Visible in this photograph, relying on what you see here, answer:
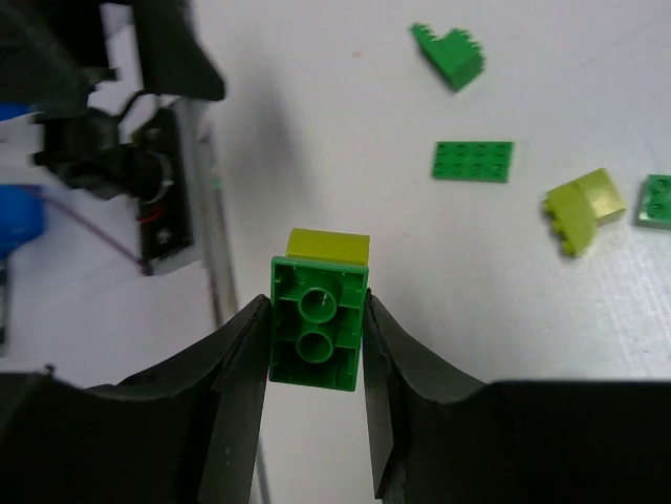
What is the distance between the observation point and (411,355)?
91 millimetres

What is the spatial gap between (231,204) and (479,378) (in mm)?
329

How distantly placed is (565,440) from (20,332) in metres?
0.883

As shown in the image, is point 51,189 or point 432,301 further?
point 51,189

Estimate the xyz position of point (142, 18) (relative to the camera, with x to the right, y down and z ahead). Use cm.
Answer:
(-11.8, -14.6, 24.8)

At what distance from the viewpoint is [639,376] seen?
27.2cm

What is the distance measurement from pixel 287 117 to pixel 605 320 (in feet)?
1.183

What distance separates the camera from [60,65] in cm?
17.0

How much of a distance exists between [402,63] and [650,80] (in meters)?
0.201

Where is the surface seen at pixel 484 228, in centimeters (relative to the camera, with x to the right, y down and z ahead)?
(12.2, -2.4, 33.5)

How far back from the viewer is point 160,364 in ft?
0.281

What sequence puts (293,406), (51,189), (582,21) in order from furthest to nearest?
(51,189) > (293,406) > (582,21)

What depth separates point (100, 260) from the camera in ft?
1.982

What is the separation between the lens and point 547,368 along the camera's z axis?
29.9cm

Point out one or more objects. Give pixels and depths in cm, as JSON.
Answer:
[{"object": "green lego", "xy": [319, 327], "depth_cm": 13.6}, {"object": "yellow-green lego", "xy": [328, 245], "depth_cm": 14.2}]

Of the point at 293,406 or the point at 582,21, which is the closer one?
the point at 582,21

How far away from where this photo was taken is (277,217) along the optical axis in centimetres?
44.8

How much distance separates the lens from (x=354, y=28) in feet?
1.405
